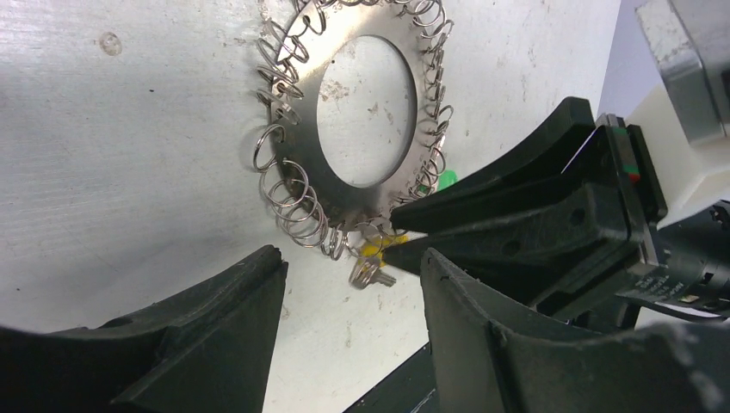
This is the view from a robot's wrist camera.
Of the pair the point at column 357, row 339 and the point at column 363, row 173, the one farther out is the point at column 357, row 339.
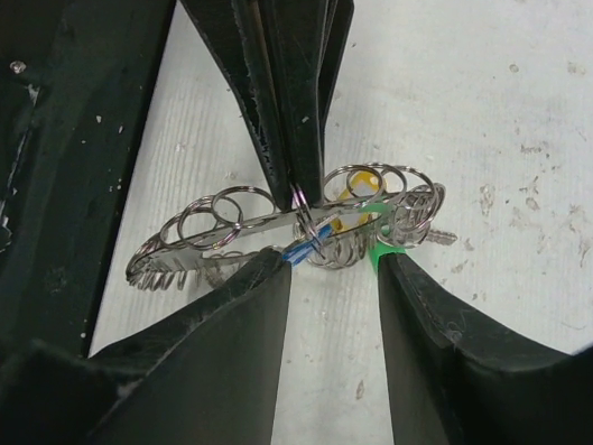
Of the pair the point at column 348, row 8 and the point at column 154, row 19, the one farther out is the point at column 154, row 19.
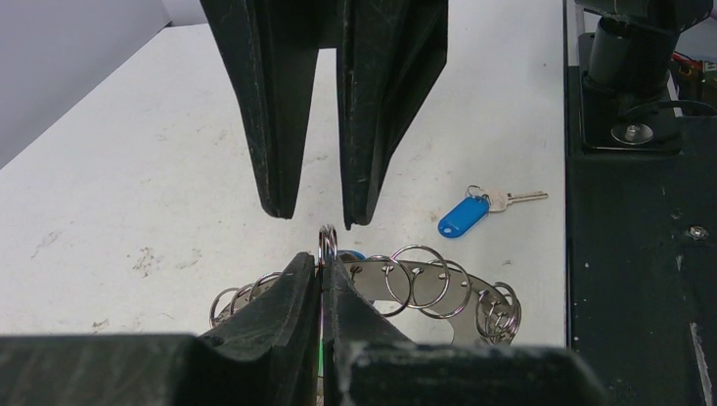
Of the pair the point at column 95, row 122 and the point at column 293, row 351, the one farther out is the point at column 95, row 122.
